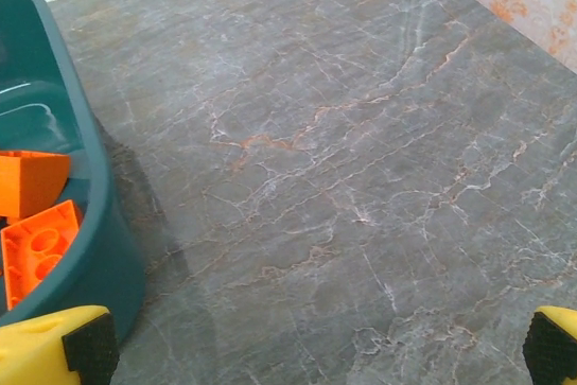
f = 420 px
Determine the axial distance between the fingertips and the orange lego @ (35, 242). 8.2 centimetres more.
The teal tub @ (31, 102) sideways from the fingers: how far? About 18.9 centimetres to the left, I think.
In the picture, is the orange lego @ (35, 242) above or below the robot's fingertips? The orange lego @ (35, 242) appears above the robot's fingertips in the picture.
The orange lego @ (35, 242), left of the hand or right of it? That's left.
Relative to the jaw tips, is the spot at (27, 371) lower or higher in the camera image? The spot at (27, 371) is lower in the camera image.
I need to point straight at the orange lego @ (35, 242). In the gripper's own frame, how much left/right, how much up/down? Move 12.7 centimetres to the left and 3.7 centimetres down.
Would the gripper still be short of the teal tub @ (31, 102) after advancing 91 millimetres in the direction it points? Yes.
